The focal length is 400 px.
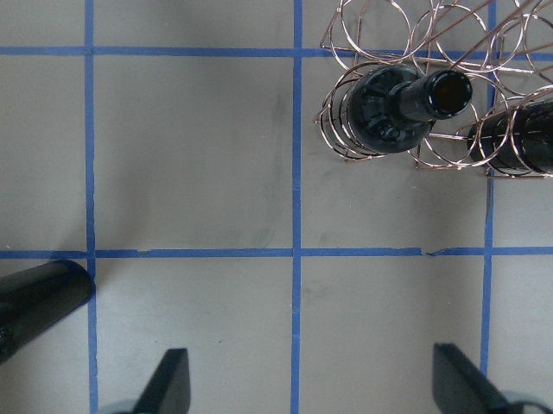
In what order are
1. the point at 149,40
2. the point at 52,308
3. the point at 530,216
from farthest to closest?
the point at 530,216 > the point at 149,40 > the point at 52,308

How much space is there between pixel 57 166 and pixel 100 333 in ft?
0.671

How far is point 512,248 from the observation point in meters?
0.494

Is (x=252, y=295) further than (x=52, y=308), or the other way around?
(x=252, y=295)

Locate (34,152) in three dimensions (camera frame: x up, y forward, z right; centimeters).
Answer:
(6.1, 46.4, -28.8)

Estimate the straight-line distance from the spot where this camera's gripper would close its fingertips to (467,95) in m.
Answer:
0.169

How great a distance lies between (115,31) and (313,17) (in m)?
0.230

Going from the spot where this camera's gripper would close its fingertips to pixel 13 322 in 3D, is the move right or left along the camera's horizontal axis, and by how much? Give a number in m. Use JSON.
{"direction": "left", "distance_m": 0.230}

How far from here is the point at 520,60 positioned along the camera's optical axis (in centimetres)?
48.2

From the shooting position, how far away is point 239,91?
470 mm

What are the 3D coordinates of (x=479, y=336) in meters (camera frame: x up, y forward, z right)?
(-0.166, 0.498, 0.247)

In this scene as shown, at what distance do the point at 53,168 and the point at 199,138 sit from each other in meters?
0.174

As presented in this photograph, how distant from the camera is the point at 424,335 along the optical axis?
19.49 inches

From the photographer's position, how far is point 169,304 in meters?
0.480

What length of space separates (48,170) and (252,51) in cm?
27.6

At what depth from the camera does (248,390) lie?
1.606ft

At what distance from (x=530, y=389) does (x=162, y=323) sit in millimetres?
471

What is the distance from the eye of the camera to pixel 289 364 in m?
0.490

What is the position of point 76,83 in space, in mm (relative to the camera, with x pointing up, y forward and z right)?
(141, 461, -238)

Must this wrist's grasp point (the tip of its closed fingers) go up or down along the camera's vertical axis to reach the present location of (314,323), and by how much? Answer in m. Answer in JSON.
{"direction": "down", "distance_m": 0.085}

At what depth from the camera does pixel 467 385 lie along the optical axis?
0.388ft

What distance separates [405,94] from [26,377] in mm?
526

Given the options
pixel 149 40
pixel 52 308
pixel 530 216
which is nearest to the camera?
pixel 52 308

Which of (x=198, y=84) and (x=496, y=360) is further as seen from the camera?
(x=496, y=360)

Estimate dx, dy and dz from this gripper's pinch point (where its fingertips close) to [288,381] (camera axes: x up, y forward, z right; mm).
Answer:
(-158, 331, -3)

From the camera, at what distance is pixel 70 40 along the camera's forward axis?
1.504ft
